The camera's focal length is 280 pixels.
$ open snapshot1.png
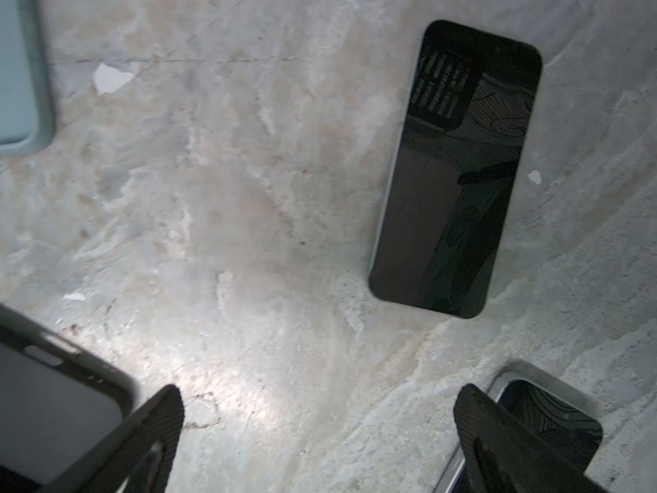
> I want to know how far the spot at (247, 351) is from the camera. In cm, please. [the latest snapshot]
15.9 cm
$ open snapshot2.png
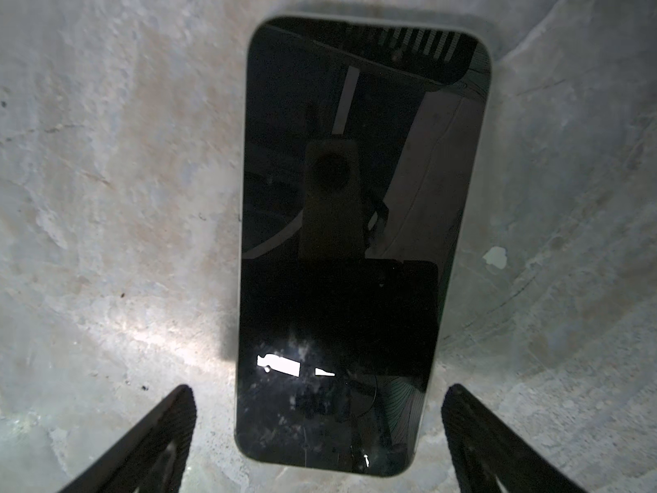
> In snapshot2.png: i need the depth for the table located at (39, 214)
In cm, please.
9.6 cm
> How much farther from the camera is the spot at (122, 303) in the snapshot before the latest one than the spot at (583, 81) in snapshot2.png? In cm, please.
6.0 cm
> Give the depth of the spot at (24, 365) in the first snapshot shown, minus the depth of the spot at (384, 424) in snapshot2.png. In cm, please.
3.3 cm
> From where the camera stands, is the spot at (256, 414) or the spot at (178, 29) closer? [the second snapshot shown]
The spot at (178, 29)
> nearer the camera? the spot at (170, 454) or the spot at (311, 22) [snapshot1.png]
The spot at (170, 454)
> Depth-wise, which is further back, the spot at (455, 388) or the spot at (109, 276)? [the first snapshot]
The spot at (455, 388)
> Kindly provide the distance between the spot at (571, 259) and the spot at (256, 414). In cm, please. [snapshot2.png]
12.6 cm
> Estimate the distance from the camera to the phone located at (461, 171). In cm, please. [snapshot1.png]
15.8 cm
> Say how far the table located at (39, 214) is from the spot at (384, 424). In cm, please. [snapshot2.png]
14.7 cm
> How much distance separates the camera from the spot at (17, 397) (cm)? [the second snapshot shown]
11.1 cm
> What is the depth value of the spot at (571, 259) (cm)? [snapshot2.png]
10.1 cm
